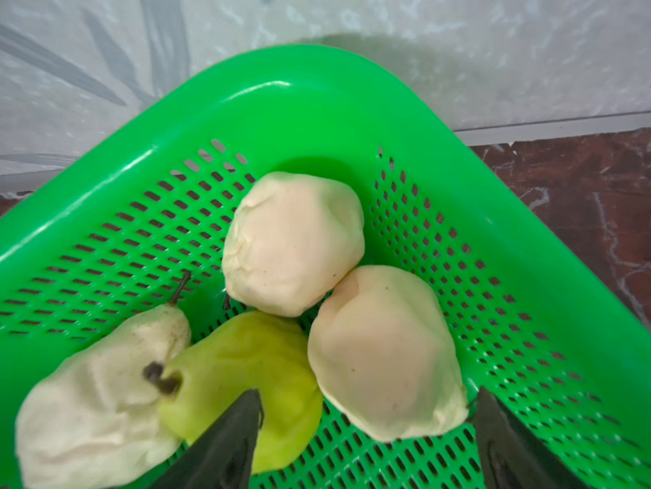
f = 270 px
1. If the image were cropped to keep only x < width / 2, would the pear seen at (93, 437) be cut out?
no
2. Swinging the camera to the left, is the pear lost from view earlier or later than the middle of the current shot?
later
